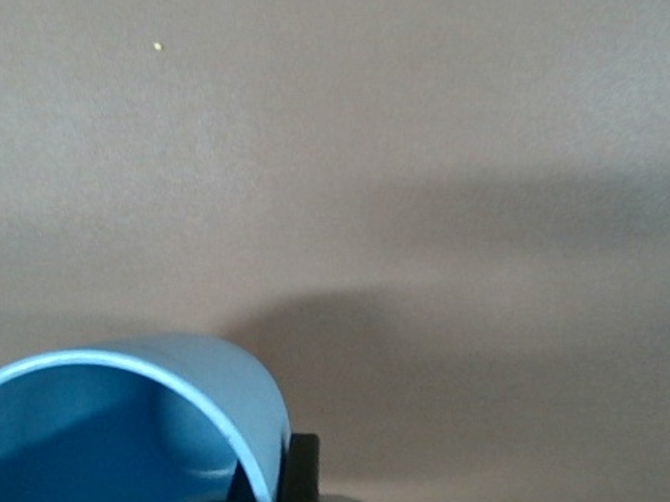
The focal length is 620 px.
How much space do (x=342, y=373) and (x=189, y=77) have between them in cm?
12.9

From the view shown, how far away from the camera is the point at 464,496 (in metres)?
0.253

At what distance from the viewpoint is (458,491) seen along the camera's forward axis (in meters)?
0.252

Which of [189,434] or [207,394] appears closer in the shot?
[207,394]

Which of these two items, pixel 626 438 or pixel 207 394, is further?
pixel 626 438

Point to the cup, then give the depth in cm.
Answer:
(91, 470), 18.3 cm

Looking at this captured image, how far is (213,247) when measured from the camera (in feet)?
0.792

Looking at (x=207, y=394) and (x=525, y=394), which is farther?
(x=525, y=394)

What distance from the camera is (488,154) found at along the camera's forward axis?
0.777 feet

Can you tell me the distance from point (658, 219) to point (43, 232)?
0.783 ft

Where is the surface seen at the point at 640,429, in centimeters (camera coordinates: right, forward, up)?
(12.2, 24.9, -7.2)

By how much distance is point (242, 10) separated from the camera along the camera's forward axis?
23.1 cm

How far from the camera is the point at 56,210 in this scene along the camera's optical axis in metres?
0.240

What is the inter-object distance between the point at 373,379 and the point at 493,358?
0.048m

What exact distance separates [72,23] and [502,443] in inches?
9.23

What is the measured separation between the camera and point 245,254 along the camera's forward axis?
0.242 metres

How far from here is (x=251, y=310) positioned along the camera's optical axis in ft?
0.801

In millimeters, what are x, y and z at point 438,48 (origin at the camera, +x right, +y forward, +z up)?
(39, 232, 75)
